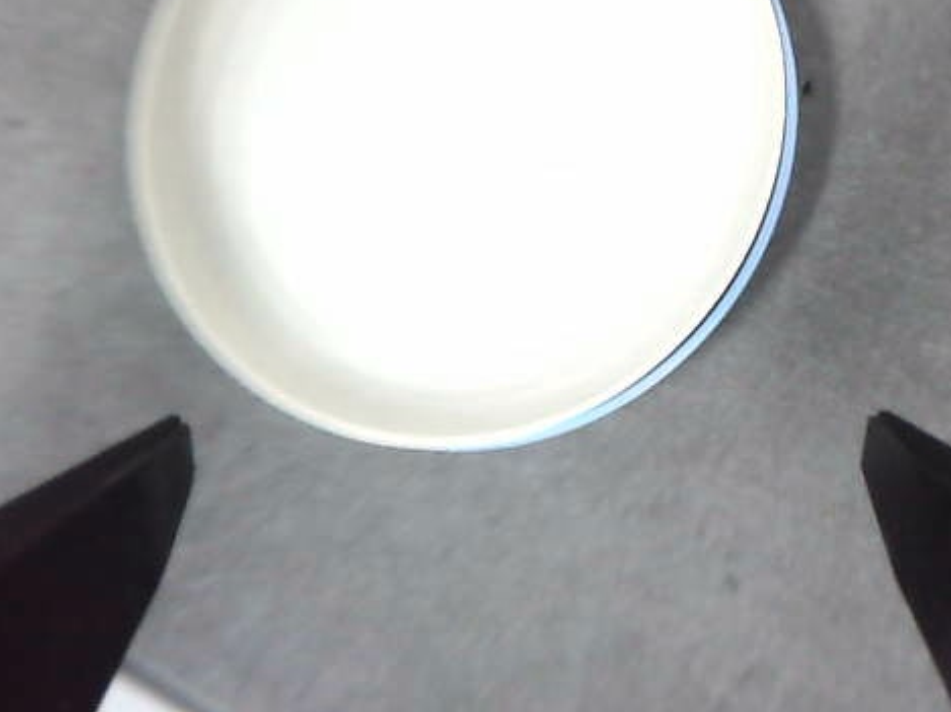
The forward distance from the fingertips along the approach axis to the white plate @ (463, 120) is 20 centimeters.
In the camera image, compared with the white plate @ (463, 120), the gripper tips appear lower.
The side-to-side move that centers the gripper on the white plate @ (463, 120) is 2 centimeters to the left.
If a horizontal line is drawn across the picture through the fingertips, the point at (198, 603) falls below it.
